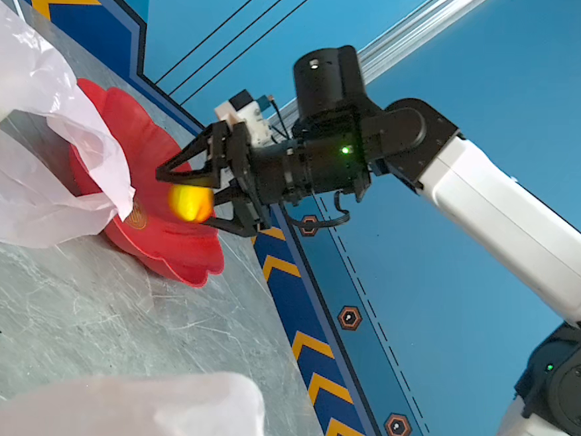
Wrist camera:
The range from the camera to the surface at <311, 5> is 80.7 centimeters.
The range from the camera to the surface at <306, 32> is 84.8 centimeters.
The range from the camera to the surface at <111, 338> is 39.3 centimeters.
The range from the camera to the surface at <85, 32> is 66.3 centimeters.
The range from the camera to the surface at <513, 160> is 80.9 centimeters.
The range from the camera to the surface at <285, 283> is 89.6 centimeters.
